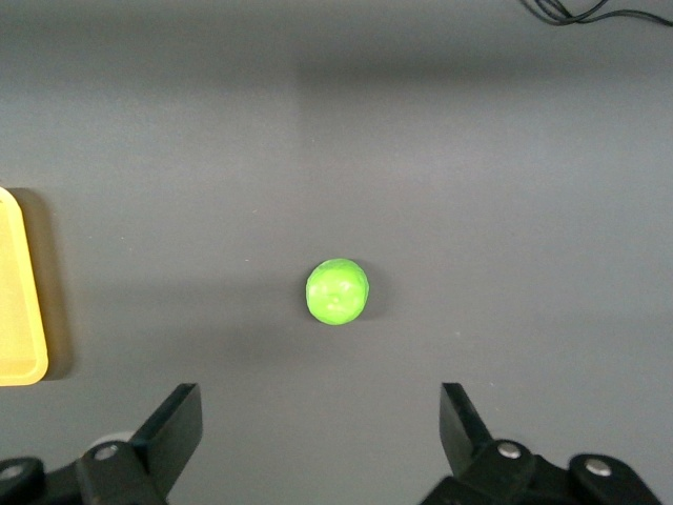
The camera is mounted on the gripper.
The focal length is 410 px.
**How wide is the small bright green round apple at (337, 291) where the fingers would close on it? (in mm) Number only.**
73

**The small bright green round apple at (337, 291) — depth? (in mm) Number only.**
456

